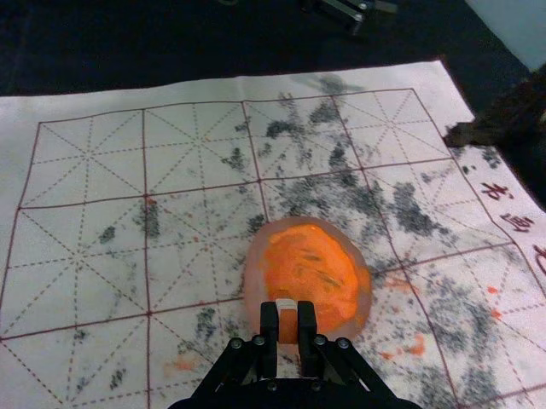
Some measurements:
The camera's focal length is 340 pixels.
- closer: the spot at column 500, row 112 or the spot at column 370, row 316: the spot at column 370, row 316
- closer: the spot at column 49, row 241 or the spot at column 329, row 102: the spot at column 49, row 241
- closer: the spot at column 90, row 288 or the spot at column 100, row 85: the spot at column 90, row 288
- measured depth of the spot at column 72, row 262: 9.9 inches
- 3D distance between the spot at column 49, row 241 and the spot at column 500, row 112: 15.8 inches
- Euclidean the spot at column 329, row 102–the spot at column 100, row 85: 9.4 inches
